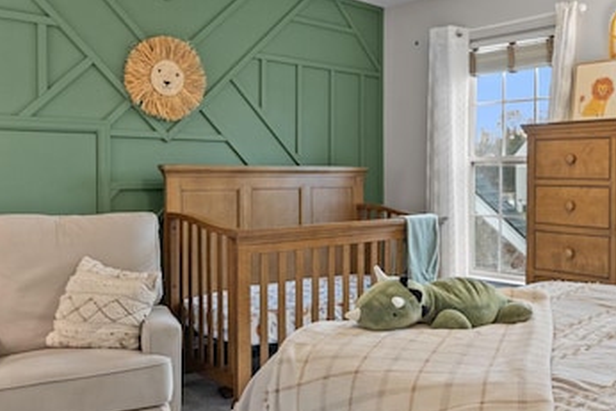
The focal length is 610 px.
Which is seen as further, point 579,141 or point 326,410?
point 579,141

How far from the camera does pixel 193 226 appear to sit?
11.2 ft

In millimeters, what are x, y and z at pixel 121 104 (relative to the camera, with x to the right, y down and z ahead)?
(-1028, -579, 3666)

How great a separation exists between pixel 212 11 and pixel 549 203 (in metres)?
2.37

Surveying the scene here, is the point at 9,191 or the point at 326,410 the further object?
the point at 9,191

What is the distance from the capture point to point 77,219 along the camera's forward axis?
320 centimetres

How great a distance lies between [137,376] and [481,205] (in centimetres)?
264

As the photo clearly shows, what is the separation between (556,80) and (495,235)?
119 centimetres

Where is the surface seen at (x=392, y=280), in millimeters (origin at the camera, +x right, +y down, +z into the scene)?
(254, 221, 1813)

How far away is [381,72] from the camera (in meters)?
4.83

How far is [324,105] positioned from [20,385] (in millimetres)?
2750

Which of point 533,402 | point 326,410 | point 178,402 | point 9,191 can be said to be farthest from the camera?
point 9,191

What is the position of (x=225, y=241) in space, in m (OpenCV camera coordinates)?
(-0.39, 0.17, 3.09)

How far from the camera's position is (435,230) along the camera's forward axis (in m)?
3.70

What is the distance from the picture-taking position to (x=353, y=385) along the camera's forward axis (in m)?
1.39

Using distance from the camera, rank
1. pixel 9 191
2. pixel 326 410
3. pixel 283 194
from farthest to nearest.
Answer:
pixel 283 194 > pixel 9 191 > pixel 326 410

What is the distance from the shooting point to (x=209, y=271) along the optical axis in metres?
3.23

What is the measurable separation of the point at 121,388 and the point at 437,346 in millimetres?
1529

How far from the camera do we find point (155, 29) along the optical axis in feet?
12.3

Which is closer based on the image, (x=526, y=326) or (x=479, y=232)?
(x=526, y=326)

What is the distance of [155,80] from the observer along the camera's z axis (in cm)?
372

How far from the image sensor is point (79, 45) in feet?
11.5

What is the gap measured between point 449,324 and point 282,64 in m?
2.97
